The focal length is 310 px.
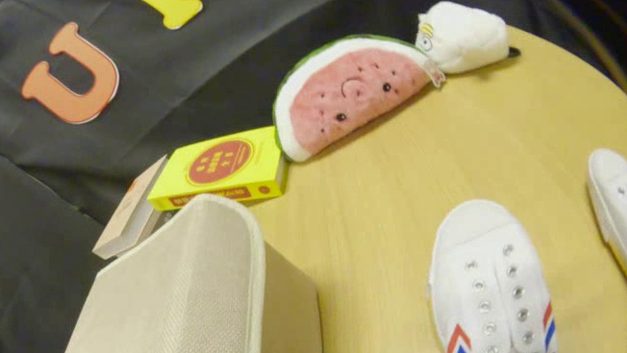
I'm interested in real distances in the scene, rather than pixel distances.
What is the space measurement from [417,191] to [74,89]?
2.985 feet

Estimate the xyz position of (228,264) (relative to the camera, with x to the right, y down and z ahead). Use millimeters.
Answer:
(-51, 61, 177)

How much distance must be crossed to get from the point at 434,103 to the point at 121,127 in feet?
2.57

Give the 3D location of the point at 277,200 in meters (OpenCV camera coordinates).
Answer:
(-0.057, 0.044, 0.487)

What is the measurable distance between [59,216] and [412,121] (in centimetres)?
106.0

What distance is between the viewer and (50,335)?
568mm

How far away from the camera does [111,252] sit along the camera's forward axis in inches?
20.47

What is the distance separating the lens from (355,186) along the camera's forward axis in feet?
1.37

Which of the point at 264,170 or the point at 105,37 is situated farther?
the point at 105,37

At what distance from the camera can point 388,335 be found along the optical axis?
0.23 meters

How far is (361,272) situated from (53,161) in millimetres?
1013

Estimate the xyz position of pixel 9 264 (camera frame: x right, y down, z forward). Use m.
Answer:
(-0.919, 0.261, 0.569)

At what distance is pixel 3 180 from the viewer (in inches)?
25.91

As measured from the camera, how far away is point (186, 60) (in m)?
0.69

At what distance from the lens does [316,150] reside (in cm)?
49.8

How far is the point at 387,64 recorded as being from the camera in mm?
437

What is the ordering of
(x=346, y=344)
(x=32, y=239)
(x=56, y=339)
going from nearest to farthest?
(x=346, y=344)
(x=56, y=339)
(x=32, y=239)

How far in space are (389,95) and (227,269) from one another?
1.275 ft

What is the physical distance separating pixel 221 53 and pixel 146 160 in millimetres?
422

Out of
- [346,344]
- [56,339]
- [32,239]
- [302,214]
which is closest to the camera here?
[346,344]

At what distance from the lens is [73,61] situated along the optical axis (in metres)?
0.64

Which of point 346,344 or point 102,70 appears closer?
point 346,344

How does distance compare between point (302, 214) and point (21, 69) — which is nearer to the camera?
point (302, 214)
